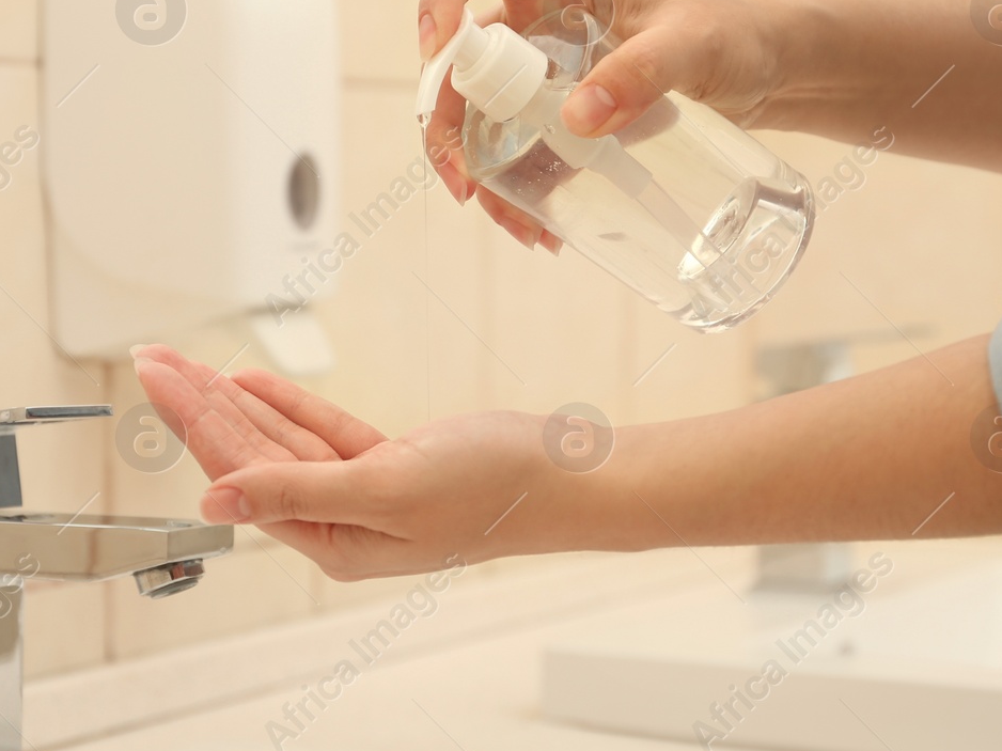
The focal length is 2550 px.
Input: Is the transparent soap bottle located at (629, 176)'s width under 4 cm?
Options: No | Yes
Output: No
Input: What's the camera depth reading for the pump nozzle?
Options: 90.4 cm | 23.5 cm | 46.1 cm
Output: 90.4 cm
